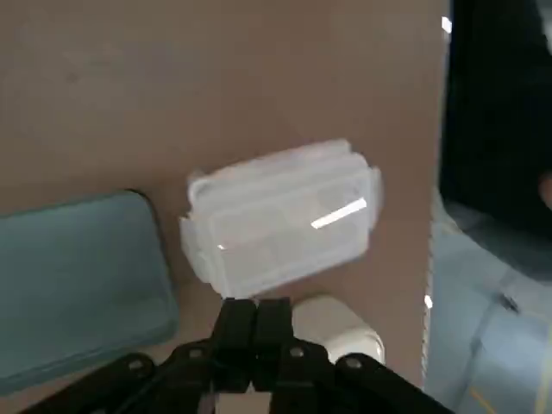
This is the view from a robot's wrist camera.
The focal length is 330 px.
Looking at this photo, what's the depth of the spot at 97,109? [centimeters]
41.9 centimeters
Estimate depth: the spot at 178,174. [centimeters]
47.6 centimeters
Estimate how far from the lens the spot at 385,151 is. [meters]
0.594 meters
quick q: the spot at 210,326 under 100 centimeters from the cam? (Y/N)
Y
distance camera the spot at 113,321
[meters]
0.492 meters
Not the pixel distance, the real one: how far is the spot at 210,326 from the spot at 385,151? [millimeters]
429 millimeters
